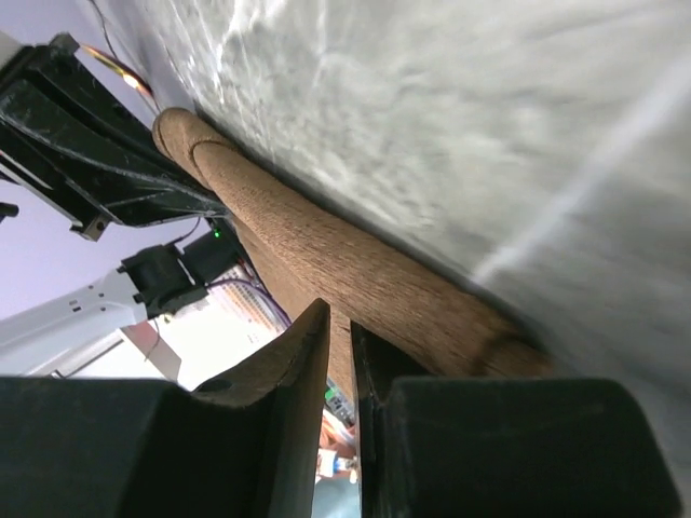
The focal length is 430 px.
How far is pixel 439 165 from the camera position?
0.208 ft

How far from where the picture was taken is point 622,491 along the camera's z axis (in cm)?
2.9

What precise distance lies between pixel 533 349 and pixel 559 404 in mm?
43

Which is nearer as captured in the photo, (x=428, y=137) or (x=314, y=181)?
(x=428, y=137)

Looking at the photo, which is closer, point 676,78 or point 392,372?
point 676,78

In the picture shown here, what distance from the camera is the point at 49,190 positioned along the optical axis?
244 mm

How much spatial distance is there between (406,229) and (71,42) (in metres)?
0.257

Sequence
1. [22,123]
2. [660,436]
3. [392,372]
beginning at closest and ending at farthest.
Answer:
[660,436] → [392,372] → [22,123]

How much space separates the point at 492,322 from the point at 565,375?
14mm

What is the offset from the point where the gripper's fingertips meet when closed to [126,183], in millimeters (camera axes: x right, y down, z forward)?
(-133, -63, 108)

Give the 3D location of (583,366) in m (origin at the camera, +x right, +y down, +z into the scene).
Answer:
(0.034, 0.016, 0.063)

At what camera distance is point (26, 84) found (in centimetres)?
20.9

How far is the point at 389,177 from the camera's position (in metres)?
0.080

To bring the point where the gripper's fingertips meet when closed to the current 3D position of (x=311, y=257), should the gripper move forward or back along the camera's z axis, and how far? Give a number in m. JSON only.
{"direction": "back", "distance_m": 0.032}

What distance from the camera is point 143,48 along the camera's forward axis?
256mm

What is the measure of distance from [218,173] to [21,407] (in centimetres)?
14.9

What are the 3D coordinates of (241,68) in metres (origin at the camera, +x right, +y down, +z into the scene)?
(-0.031, -0.052, 0.117)

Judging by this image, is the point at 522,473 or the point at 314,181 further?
the point at 314,181

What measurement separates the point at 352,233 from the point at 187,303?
0.520 metres

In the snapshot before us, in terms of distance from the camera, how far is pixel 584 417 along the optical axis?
0.032 m

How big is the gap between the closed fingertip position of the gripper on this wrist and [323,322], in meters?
0.017

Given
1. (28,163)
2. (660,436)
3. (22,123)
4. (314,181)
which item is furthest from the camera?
(28,163)

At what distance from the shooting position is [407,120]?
0.209 feet

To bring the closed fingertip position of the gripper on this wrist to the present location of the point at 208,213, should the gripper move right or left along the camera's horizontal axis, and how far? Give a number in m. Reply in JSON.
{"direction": "left", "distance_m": 0.085}

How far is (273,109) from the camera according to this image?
114 mm

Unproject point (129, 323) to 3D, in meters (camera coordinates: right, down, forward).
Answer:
(-0.284, 0.084, 0.532)
